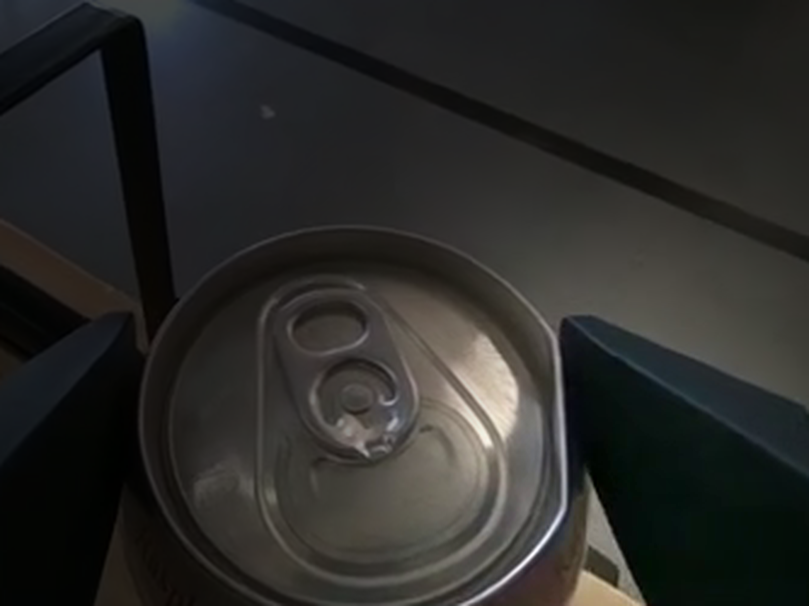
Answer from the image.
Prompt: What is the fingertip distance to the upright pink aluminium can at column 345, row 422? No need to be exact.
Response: roughly 0.02 m

